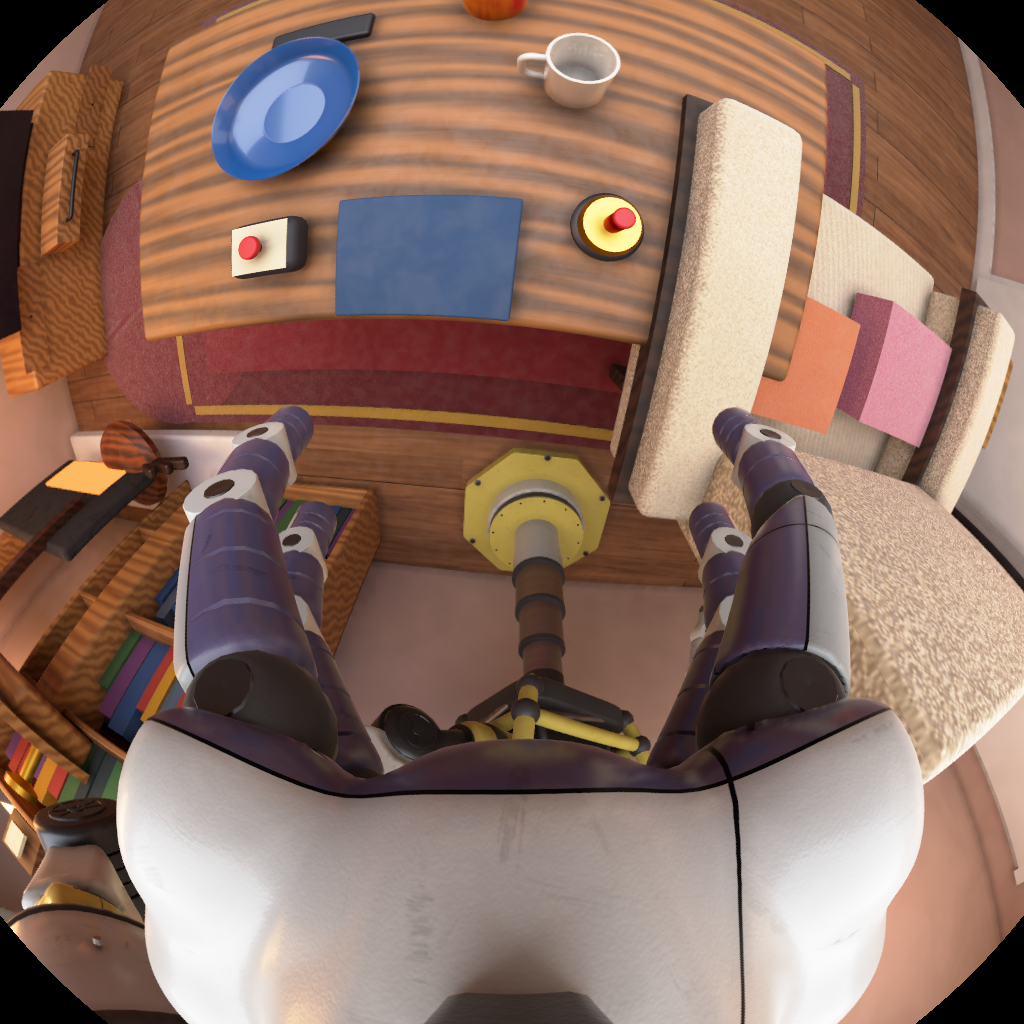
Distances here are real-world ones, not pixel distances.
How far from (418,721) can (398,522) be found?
114.1 centimetres

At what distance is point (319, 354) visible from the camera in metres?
1.181

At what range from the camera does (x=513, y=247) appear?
44.2cm

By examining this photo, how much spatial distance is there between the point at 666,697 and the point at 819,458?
1052 mm

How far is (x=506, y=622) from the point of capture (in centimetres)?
153.8

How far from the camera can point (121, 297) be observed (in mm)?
934

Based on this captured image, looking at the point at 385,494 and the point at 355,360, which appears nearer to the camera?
the point at 355,360

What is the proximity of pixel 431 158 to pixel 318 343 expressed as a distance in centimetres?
95.8

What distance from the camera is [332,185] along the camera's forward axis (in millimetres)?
395

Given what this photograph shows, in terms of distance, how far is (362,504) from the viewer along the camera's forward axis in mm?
1400

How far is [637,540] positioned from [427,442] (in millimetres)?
968

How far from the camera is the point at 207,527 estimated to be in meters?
0.082

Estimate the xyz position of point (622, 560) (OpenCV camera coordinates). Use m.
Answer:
(0.497, 0.218, 1.713)

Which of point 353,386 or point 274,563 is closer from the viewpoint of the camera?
point 274,563

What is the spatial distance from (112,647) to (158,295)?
1.016m

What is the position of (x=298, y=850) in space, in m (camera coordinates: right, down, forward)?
(-0.025, 0.040, 0.029)

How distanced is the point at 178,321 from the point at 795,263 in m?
1.091

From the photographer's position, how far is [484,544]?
161.3cm

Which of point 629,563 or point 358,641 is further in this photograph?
point 629,563

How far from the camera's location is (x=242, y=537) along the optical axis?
82 mm

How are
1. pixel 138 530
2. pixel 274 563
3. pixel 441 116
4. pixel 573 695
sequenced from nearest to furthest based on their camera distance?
pixel 274 563, pixel 441 116, pixel 573 695, pixel 138 530

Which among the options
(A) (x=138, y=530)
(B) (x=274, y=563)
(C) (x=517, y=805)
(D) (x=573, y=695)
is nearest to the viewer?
(C) (x=517, y=805)

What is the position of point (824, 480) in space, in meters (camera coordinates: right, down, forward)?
(0.511, -0.051, 0.499)
